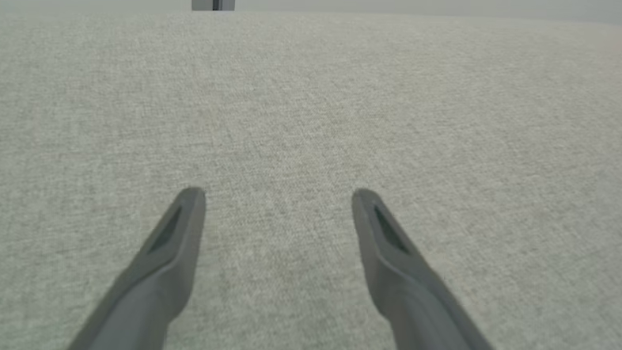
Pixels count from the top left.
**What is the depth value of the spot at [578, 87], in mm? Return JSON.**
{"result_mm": 268}

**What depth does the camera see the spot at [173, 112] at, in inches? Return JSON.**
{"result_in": 7.2}

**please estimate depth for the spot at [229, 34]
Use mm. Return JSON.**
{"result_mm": 257}

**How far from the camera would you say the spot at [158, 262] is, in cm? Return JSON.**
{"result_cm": 7.6}

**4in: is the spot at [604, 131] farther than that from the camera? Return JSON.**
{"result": true}

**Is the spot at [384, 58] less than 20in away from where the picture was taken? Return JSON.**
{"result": true}

